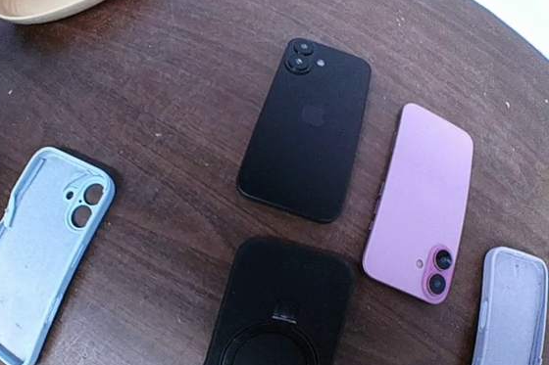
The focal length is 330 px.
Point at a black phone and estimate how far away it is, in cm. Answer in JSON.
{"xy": [306, 128], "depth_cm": 22.0}
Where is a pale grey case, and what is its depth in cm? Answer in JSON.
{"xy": [505, 339], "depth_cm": 18.8}
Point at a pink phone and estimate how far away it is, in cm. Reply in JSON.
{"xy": [419, 202], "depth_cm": 21.0}
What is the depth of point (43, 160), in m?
0.215
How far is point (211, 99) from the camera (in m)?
0.231
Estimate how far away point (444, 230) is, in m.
0.205
